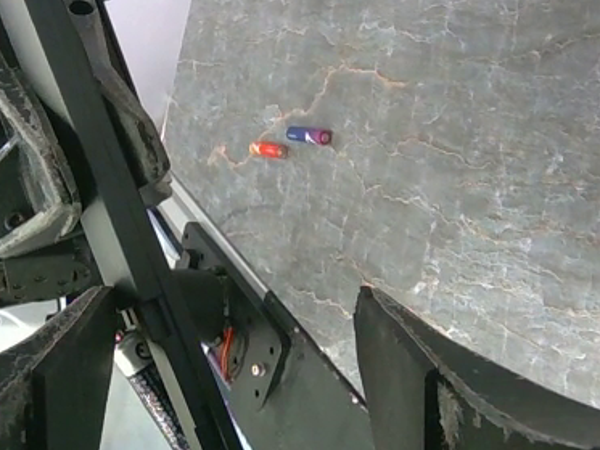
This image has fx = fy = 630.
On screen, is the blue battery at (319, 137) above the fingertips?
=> Yep.
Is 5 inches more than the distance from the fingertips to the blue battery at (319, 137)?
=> nope
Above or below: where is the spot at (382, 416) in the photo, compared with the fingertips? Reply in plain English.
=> The spot at (382, 416) appears below the fingertips in the photo.
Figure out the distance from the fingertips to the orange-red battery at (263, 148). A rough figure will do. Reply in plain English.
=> From the end effector fingertips to the orange-red battery at (263, 148) it is 14 inches.
